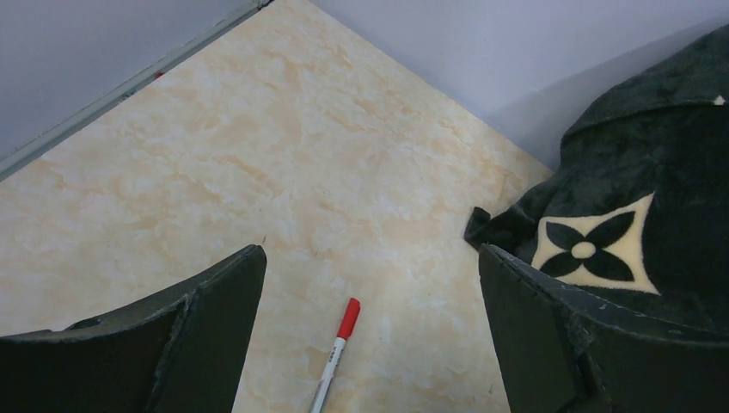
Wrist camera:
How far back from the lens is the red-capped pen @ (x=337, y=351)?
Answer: 34.9 cm
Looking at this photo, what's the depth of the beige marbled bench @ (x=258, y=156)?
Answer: 42.7 cm
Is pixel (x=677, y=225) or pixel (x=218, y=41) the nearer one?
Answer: pixel (x=677, y=225)
